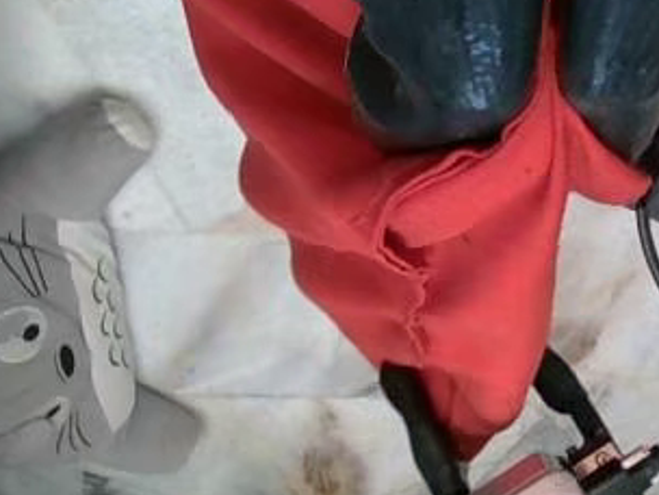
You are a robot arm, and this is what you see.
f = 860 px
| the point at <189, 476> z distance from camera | 1308 millimetres |
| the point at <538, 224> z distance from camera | 89 millimetres |
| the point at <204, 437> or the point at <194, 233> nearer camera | the point at <194, 233> |
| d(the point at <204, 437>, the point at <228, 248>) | 332 millimetres |
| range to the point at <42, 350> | 959 millimetres |
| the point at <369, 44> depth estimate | 72 millimetres |
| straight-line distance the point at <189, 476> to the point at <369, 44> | 1298 millimetres |
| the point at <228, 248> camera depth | 1065 millimetres |
